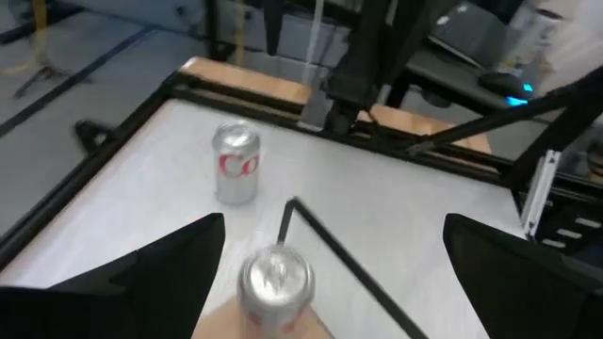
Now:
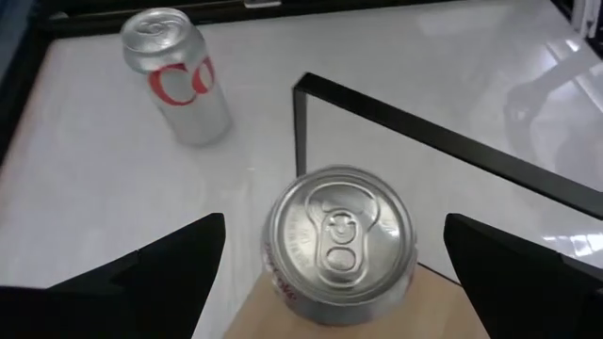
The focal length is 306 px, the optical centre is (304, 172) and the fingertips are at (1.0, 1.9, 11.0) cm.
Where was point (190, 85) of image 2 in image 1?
[241, 167]
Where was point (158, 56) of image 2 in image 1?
[231, 147]
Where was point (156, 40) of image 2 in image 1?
[233, 139]
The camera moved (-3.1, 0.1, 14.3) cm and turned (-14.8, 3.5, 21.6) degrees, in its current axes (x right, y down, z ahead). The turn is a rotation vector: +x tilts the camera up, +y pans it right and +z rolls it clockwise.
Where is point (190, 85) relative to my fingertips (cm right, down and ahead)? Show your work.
Same point in image 1: (241, 167)
Lens distortion: small
Corrected for the turn = (241, 167) rotated by (14.8, -3.5, -21.6) degrees = (207, 116)
Disparity in y = 116 - 85 = 31 px
Pixels from centre = 116 - 172 = -56 px
Depth = (focal length * move down - pixels from centre * move ahead) / disparity = (306 * 0.1 - (-56) * 14.3) / 31 = (30.6 - (-800.8)) / 31 = 831.4 / 31 = 26.8 cm
Right of the camera = (x - centre x) * depth / focal length = (190 - 304) * 26.8 / 306 = -10.0 cm
Down from the camera = (y - centre y) * depth / focal length = (85 - 172) * 26.8 / 306 = -7.6 cm
Offset = (right, down, depth) - fingertips = (-10.0, -7.6, 26.8) - (1.0, 1.9, 11.0) = (-11.0, -9.5, 15.8) cm
Would the fingertips close on that exact spot? no
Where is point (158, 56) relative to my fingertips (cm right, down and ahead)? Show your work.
Same point in image 1: (231, 147)
Lens distortion: small
Corrected for the turn = (231, 147) rotated by (14.8, -3.5, -21.6) degrees = (188, 100)
Disparity in y = 100 - 56 = 44 px
Pixels from centre = 100 - 172 = -72 px
Depth = (focal length * move down - pixels from centre * move ahead) / disparity = (306 * 0.1 - (-72) * 14.3) / 44 = (30.6 - (-1029.6)) / 44 = 1060.2 / 44 = 24.1 cm
Right of the camera ~ -11.6 cm
Down from the camera ~ -9.3 cm
Offset = (right, down, depth) - fingertips = (-11.6, -9.3, 24.1) - (1.0, 1.9, 11.0) = (-12.6, -11.2, 13.1) cm
Would the fingertips close on that exact spot? no
